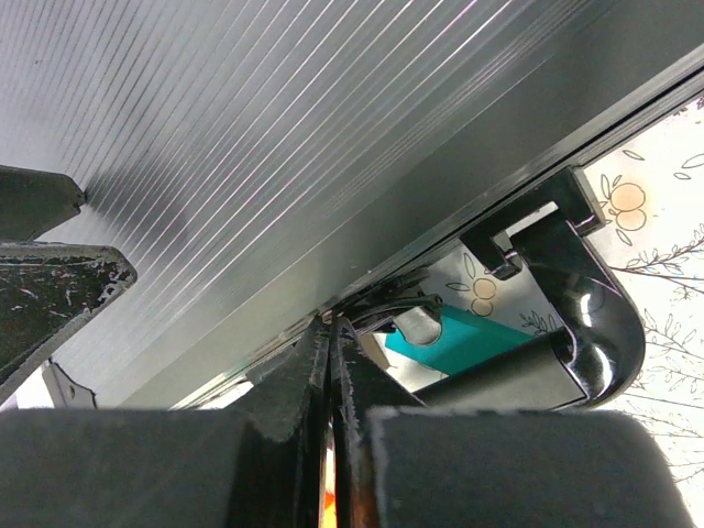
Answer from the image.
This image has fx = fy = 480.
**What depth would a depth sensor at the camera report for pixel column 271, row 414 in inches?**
2.9 inches

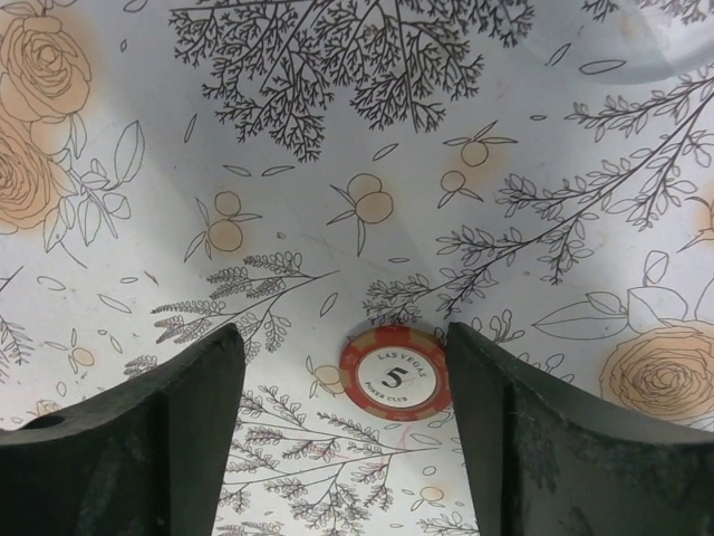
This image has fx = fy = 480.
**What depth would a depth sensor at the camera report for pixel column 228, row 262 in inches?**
6.0 inches

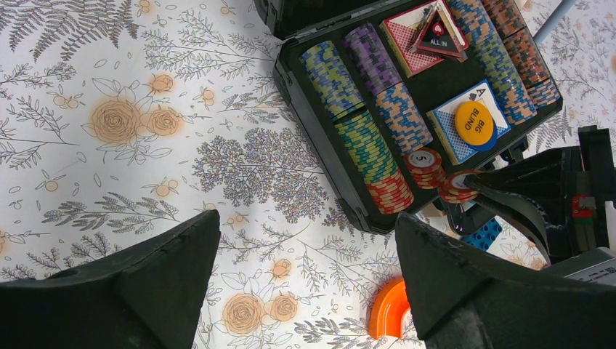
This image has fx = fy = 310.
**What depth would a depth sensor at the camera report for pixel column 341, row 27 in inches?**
12.1 inches

